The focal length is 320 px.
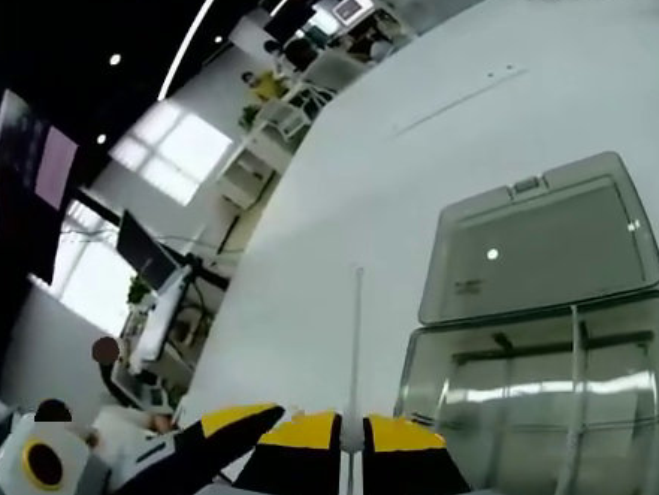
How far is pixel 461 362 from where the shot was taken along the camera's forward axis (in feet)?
0.67

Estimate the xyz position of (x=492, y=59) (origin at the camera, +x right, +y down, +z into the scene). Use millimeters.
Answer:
(265, -327, 414)

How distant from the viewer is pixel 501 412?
6.23 inches

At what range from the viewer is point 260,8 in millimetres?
4520

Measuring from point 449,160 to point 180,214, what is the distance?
4905 millimetres

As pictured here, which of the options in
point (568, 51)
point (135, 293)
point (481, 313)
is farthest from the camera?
point (135, 293)

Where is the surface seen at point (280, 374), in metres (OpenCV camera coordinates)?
(-0.065, 0.161, 0.378)

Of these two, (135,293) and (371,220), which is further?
(135,293)

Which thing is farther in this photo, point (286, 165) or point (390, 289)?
point (286, 165)

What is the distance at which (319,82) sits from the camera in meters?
1.98

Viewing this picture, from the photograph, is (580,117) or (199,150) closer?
(580,117)

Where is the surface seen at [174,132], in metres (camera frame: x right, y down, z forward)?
(-2.672, -2.002, 4.711)

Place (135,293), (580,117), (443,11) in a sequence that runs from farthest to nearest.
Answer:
1. (135,293)
2. (443,11)
3. (580,117)

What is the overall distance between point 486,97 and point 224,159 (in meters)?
5.34

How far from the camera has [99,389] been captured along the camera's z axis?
3228 mm

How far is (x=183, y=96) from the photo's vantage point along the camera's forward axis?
4.88 meters

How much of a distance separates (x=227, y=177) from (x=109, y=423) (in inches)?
159.32

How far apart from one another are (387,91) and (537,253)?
25.41 inches

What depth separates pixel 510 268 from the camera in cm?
18.6

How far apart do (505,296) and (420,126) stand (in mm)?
366

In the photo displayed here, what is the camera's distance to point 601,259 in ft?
0.44

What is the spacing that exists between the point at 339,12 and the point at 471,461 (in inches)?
118.94

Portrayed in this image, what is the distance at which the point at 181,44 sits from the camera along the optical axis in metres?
3.92
